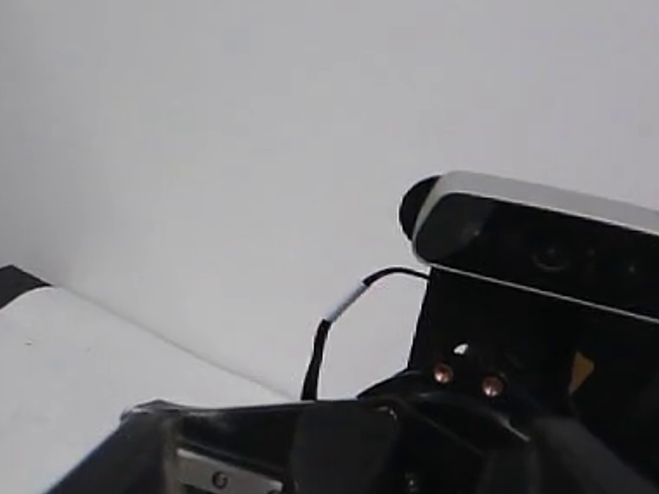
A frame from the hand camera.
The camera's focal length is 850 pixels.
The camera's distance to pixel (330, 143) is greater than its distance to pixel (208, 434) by 22 inches.
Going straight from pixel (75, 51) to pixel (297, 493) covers 30 inches.
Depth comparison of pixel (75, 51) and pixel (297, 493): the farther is pixel (75, 51).
